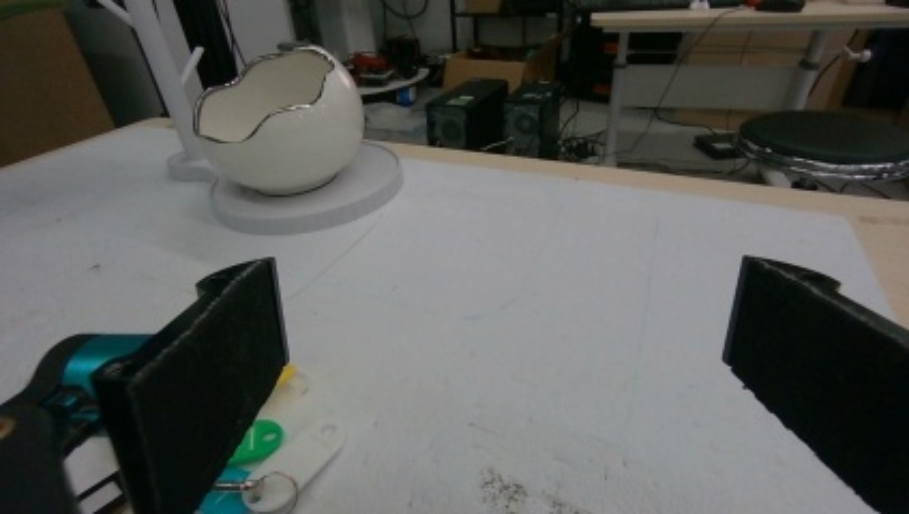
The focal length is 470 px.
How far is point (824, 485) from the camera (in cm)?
17.6
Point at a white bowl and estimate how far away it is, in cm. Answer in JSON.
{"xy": [279, 121], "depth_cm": 32.5}
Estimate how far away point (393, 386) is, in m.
0.229
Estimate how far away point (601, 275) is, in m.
0.293
